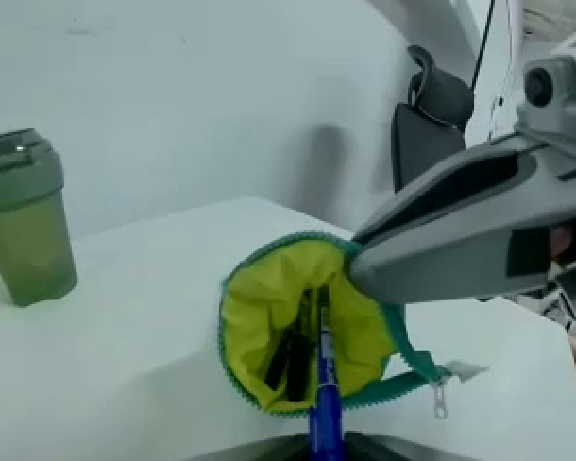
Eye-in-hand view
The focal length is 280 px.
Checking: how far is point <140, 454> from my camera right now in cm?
Somewhere near 12.3 cm.
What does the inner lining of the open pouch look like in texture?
The yellow-green lining looks creased and wrinkled.
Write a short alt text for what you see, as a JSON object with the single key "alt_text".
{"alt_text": "A robot gripper reaches toward an open zippered pouch with pens in it on a white table, with a green bottle to the left."}
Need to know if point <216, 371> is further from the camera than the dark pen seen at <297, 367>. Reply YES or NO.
YES
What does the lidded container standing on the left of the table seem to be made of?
Translucent plastic
